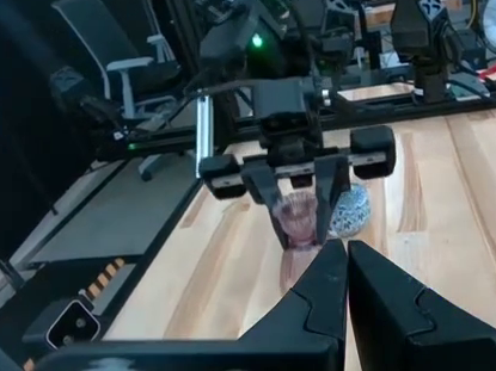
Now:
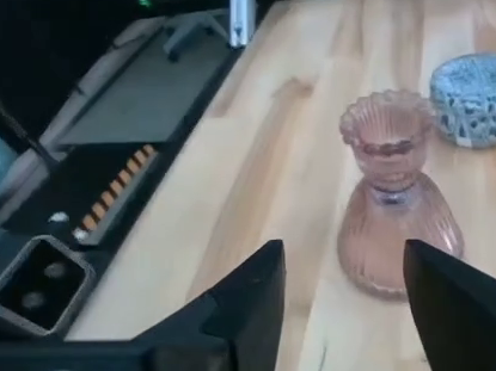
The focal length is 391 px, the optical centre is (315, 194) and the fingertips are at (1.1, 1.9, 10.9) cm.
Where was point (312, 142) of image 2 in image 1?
[246, 240]
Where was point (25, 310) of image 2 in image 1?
[62, 346]
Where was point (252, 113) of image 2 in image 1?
[209, 224]
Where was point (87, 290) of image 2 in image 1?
[99, 337]
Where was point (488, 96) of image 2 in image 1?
[339, 206]
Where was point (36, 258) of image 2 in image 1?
[70, 314]
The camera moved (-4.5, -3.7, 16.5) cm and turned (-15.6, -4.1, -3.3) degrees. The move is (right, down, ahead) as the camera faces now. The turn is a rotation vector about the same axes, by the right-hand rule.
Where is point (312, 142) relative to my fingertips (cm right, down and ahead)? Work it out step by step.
Same point in image 1: (246, 240)
Lens distortion: small
Without the rotation = (246, 240) rotated by (15.6, 4.1, 3.3) degrees = (275, 130)
Disparity in x = 275 - 312 = -37 px
Pixels from centre = 275 - 315 = -40 px
Depth = (focal length * move right - pixels from centre * move ahead) / disparity = (391 * (-4.5) - (-40) * 16.5) / (-37) = (-1759.5 - (-660)) / (-37) = -1099.5 / (-37) = 29.7 cm
Right of the camera = (x - centre x) * depth / focal length = (312 - 315) * 29.7 / 391 = -0.2 cm
Down from the camera = (y - centre y) * depth / focal length = (142 - 194) * 29.7 / 391 = -3.9 cm
From the fingertips = (right, down, depth) - fingertips = (-0.2, -3.9, 29.7) - (1.1, 1.9, 10.9) = (-1.3, -5.8, 18.8) cm
Would the fingertips close on that exact spot? no
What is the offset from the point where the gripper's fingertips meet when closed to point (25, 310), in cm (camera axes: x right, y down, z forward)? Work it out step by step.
Same point in image 1: (62, 346)
Lens distortion: small
Without the rotation = (62, 346) rotated by (15.6, 4.1, 3.3) degrees = (109, 217)
Disparity in y = 217 - 310 = -93 px
Pixels from centre = 217 - 194 = 23 px
Depth = (focal length * move down - pixels from centre * move ahead) / disparity = (391 * (-3.7) - 23 * 16.5) / (-93) = (-1446.7 - 379.5) / (-93) = -1826.2 / (-93) = 19.6 cm
Right of the camera ≈ -14.7 cm
Down from the camera ≈ 5.9 cm
From the fingertips = (right, down, depth) - fingertips = (-14.7, 5.9, 19.6) - (1.1, 1.9, 10.9) = (-15.8, 4.0, 8.7) cm
Would the fingertips close on that exact spot? no
